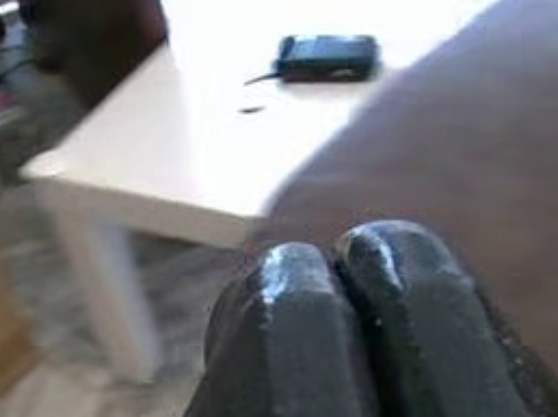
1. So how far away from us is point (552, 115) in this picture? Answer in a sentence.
The range from the camera to point (552, 115) is 47.8 cm.
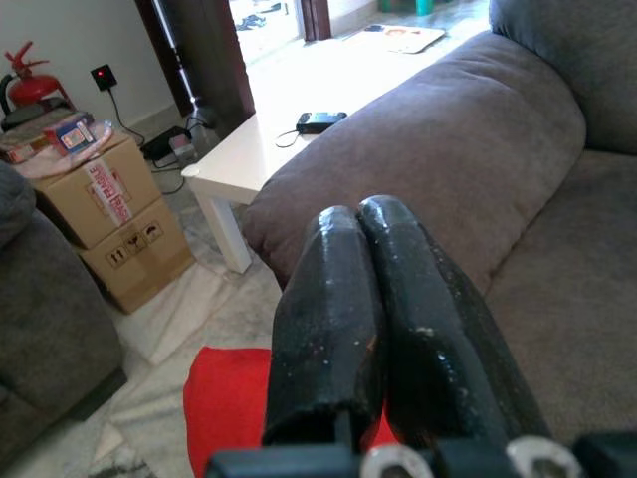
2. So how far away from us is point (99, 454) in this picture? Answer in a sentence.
The range from the camera to point (99, 454) is 82.5 cm.
